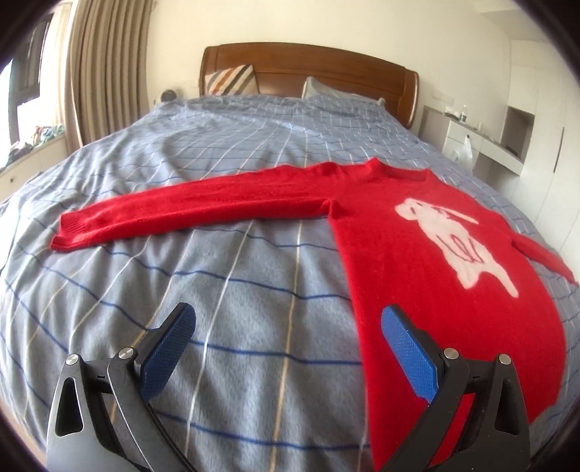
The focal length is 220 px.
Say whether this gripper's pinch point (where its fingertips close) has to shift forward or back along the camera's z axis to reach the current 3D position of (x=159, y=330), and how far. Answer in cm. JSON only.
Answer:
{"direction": "back", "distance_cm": 5.8}

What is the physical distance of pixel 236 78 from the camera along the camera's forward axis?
4.409ft

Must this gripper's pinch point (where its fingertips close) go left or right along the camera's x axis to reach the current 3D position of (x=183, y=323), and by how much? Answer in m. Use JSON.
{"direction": "left", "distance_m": 0.045}

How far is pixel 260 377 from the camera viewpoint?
0.104 meters

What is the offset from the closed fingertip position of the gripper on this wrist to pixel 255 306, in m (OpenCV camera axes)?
(-0.020, 0.008, 0.009)

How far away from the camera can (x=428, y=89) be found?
1.377m

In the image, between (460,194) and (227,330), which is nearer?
(227,330)

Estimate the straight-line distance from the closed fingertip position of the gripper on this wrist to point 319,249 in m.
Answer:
0.072

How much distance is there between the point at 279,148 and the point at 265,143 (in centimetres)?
4.6

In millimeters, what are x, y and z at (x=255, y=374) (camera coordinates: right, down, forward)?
(-17, 72, 105)

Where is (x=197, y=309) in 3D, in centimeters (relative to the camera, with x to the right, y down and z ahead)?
(-5.8, 4.5, 13.2)

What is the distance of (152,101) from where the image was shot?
1.630 m

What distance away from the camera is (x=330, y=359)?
4.51 inches

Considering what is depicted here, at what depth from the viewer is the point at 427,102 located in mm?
1461

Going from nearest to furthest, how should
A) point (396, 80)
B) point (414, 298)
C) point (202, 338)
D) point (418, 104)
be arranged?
point (202, 338) < point (414, 298) < point (396, 80) < point (418, 104)

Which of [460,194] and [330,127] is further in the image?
[330,127]

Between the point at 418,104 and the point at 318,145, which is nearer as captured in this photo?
the point at 318,145

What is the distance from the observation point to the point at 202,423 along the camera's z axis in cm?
8.0

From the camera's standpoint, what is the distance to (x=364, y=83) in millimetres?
1366

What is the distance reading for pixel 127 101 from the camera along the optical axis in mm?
1368

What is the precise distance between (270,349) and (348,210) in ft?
0.564

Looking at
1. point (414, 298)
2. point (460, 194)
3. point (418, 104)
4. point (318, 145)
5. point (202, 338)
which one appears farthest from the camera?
point (418, 104)

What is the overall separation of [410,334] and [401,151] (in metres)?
0.697

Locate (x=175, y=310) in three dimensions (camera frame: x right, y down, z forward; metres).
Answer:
(-0.049, 0.030, 0.086)

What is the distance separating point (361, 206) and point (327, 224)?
0.188 feet

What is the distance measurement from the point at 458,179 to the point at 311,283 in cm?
59.8

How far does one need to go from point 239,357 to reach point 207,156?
1.145 feet
